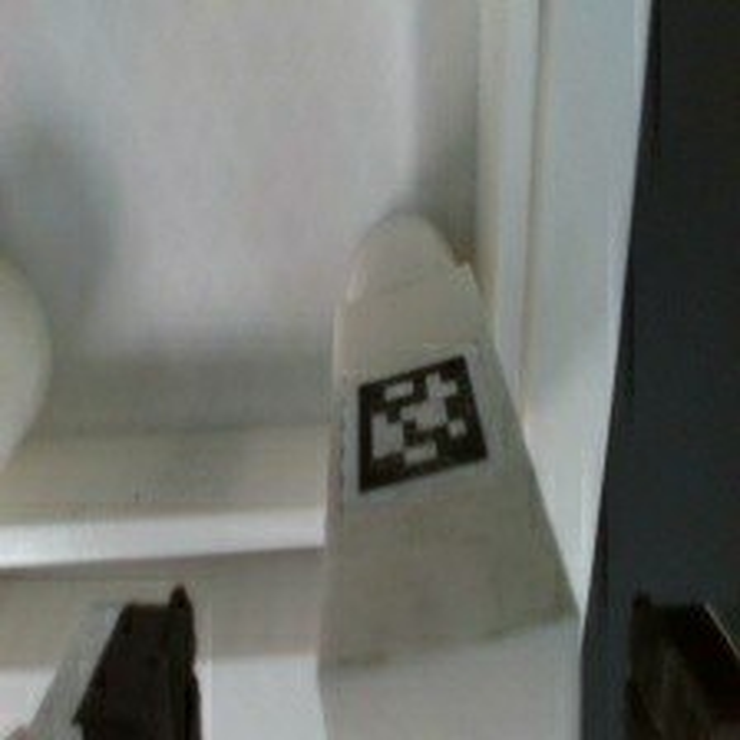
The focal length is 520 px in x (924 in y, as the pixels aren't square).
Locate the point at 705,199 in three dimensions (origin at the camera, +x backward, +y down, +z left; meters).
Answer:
(-0.147, -0.026, -0.092)

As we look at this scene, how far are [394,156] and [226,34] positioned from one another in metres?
0.045

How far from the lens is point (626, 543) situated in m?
0.174

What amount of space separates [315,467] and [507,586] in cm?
8.7

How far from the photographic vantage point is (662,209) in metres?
0.147

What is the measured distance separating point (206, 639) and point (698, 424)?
15.3cm

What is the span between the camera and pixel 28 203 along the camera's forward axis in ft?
0.439

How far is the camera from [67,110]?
0.129 m

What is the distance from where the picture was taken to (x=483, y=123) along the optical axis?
0.424ft

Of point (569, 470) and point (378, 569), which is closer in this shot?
point (378, 569)

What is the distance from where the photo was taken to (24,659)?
0.467ft

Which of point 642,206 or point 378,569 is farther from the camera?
point 642,206

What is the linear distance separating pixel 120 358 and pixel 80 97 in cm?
4.0

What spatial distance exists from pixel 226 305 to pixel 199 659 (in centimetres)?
5.4

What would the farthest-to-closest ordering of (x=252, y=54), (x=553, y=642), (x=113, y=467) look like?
(x=113, y=467)
(x=252, y=54)
(x=553, y=642)

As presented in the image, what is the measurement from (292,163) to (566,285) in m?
0.069

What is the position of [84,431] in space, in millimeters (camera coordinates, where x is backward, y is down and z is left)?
(-151, 11, 84)

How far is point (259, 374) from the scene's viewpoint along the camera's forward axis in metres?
0.149

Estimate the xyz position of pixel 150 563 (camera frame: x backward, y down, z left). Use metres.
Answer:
(-0.159, 0.034, 0.068)

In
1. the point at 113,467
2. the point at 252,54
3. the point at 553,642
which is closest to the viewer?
the point at 553,642

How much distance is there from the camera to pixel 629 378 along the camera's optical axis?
15.9 cm

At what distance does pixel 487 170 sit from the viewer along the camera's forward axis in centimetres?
12.8

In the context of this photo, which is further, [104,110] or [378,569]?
[104,110]
